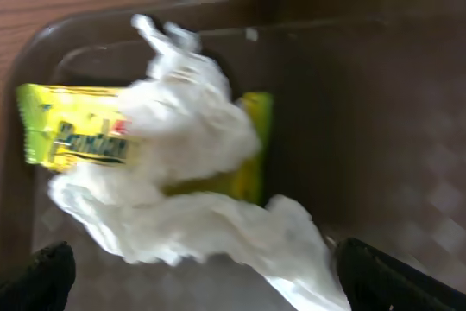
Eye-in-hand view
### my fingertips and the brown serving tray near (x=368, y=79), less than 2 inches apart? (Y/N)
N

